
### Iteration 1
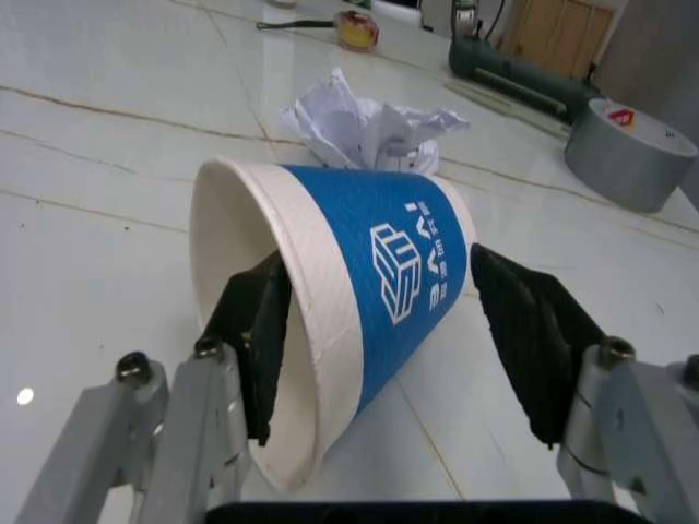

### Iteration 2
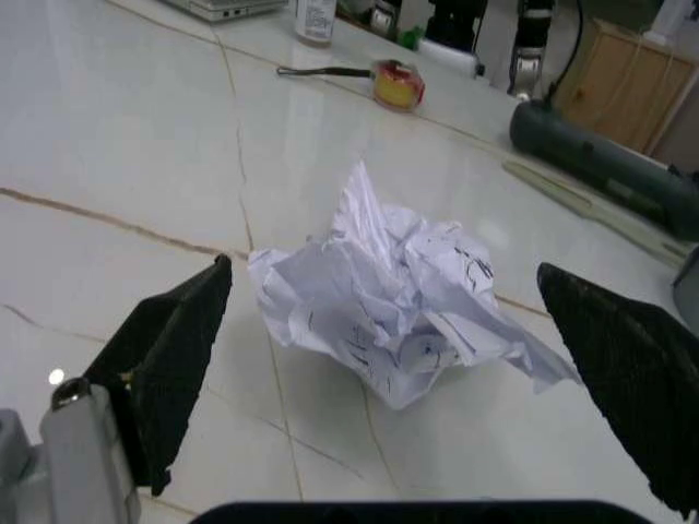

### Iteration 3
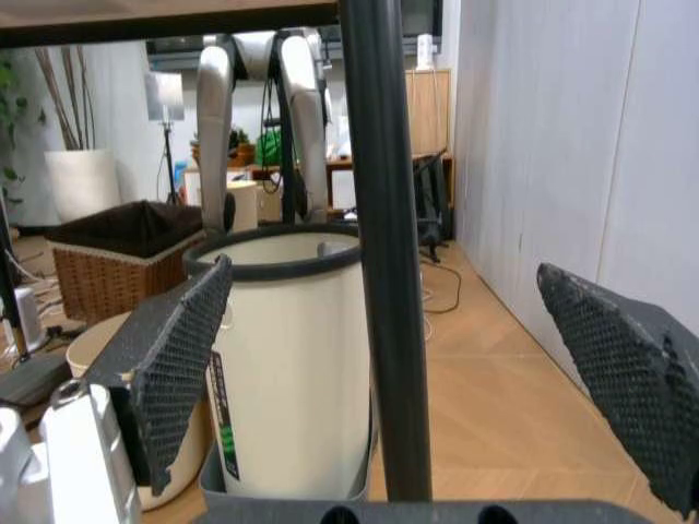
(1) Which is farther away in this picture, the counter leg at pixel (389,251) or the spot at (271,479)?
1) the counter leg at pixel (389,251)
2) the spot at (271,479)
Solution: 2) the spot at (271,479)
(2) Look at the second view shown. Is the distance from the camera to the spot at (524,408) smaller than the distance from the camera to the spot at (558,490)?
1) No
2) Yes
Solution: 1) No
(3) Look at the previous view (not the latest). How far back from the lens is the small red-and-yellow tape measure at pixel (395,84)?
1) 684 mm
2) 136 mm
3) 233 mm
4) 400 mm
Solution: 4) 400 mm
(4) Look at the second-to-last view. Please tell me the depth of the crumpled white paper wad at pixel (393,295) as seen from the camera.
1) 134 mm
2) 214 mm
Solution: 1) 134 mm
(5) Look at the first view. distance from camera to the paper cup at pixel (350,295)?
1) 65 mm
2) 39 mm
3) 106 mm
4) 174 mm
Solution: 3) 106 mm
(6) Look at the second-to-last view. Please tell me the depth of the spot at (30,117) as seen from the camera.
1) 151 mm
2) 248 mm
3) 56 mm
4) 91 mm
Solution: 2) 248 mm
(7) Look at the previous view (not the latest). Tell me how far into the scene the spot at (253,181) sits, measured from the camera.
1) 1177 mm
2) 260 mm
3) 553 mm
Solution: 2) 260 mm
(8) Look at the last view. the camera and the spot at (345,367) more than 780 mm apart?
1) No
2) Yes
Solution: 1) No
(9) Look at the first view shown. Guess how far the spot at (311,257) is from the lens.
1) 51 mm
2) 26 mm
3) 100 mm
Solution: 3) 100 mm
